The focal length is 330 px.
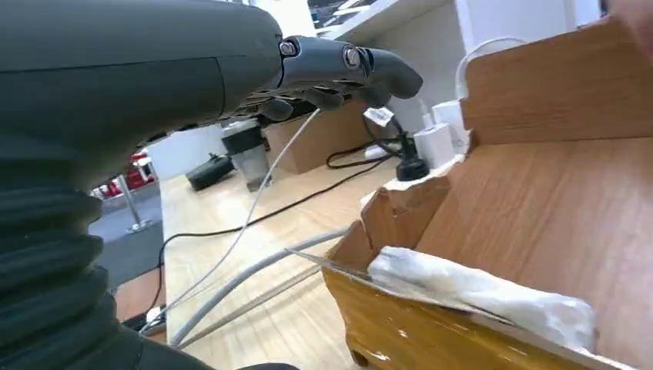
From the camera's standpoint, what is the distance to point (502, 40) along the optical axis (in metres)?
0.354

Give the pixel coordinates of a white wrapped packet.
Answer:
[477, 289]
